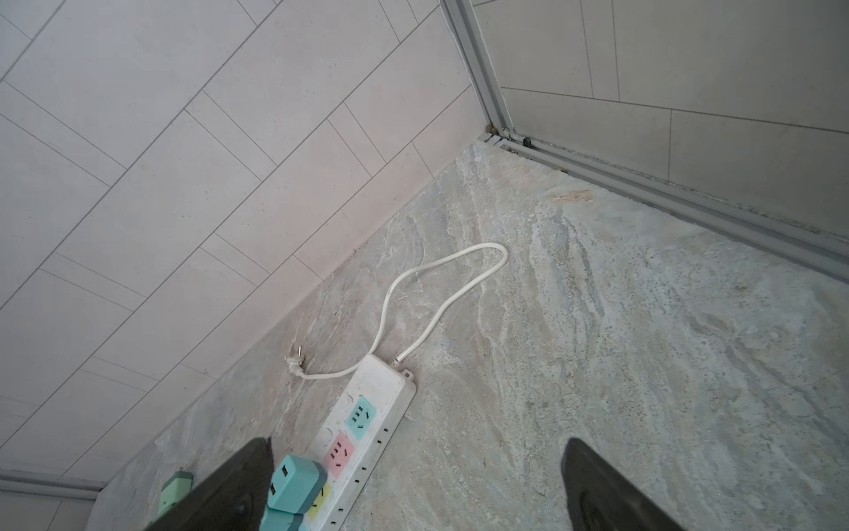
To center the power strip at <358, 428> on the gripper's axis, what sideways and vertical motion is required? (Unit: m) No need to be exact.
left by 0.06 / down by 0.21
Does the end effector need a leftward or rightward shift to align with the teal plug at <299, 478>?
left
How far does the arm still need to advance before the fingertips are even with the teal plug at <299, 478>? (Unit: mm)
125
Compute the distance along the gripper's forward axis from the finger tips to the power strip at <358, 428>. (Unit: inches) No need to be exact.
7
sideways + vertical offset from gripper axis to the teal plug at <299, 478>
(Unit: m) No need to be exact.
left by 0.12 / down by 0.22
